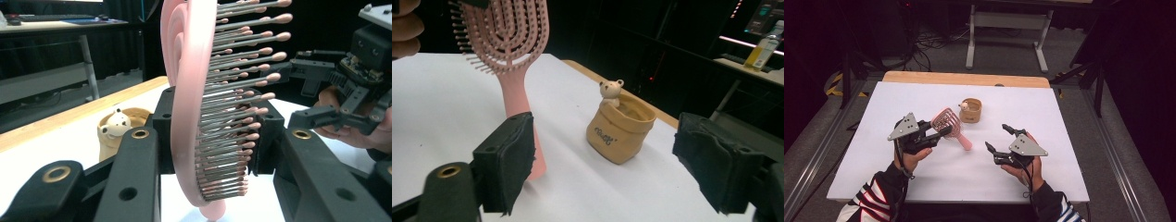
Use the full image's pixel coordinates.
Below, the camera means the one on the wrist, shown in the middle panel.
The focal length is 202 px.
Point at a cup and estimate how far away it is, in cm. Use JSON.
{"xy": [619, 129], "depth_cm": 26.0}
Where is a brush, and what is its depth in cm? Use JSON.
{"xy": [509, 69], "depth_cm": 18.2}
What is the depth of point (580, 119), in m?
0.366
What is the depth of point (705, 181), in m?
0.076
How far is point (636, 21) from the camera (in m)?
1.690
